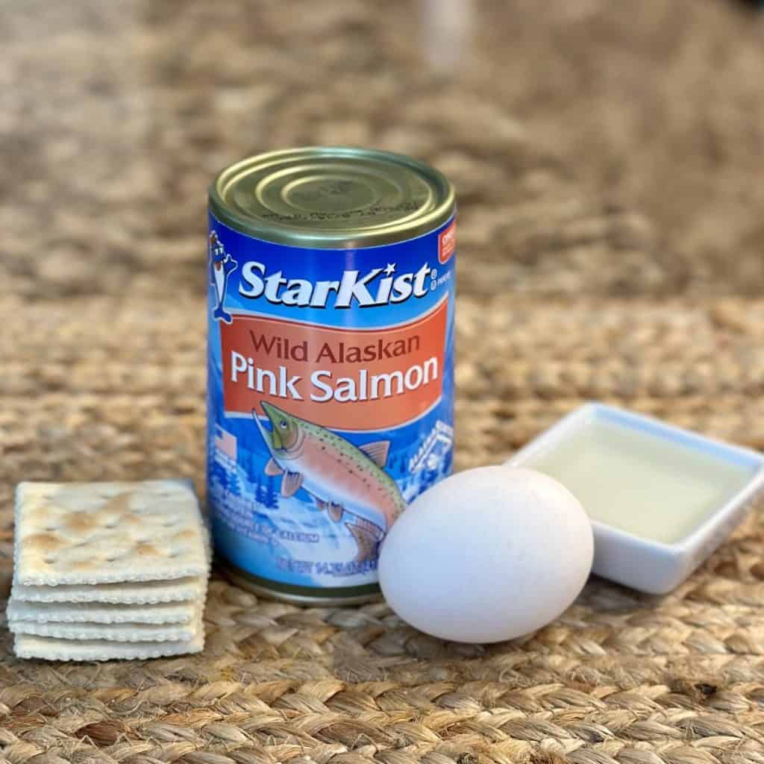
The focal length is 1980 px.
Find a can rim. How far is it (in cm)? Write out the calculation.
Position in the image: (330, 235)
Edges: (210, 198), (454, 203)
Span in the image = sqrt((454 - 210)**2 + (203 - 198)**2) = 244 px
True span ~ 6.9 cm
Distance = focal length * true span / span in the image = 1980 * 6.9 / 244 = 56.0 cm
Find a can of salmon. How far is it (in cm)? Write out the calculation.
Position in the image: (326, 361)
Edges: (305, 600), (345, 148)
Span in the image = sqrt((345 - 305)**2 + (600 - 148)**2) = 454 px
True span ~ 13.2 cm
Distance = focal length * true span / span in the image = 1980 * 13.2 / 454 = 57.6 cm
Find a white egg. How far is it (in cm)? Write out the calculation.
Position in the image: (487, 554)
Edges: (380, 585), (590, 526)
Span in the image = sqrt((590 - 380)**2 + (585 - 526)**2) = 218 px
True span ~ 6.1 cm
Distance = focal length * true span / span in the image = 1980 * 6.1 / 218 = 55.4 cm
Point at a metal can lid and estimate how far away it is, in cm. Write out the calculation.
Position in the image: (330, 197)
Edges: (210, 195), (452, 199)
Span in the image = sqrt((452 - 210)**2 + (199 - 195)**2) = 242 px
True span ~ 7.1 cm
Distance = focal length * true span / span in the image = 1980 * 7.1 / 242 = 58.1 cm
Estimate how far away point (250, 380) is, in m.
0.573
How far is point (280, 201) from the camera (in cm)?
57.2
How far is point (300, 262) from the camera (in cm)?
55.0
